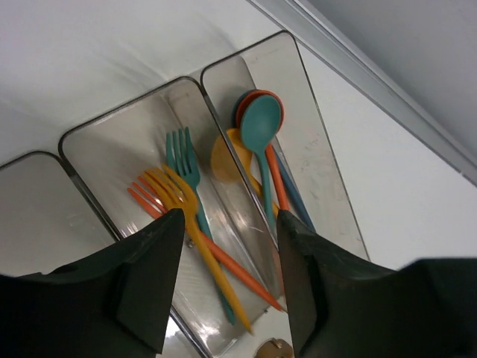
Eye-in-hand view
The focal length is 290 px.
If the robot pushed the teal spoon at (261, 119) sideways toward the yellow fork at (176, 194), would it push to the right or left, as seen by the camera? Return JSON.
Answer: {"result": "left"}
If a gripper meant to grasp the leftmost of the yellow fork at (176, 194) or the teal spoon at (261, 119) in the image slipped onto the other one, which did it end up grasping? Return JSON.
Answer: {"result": "the teal spoon"}
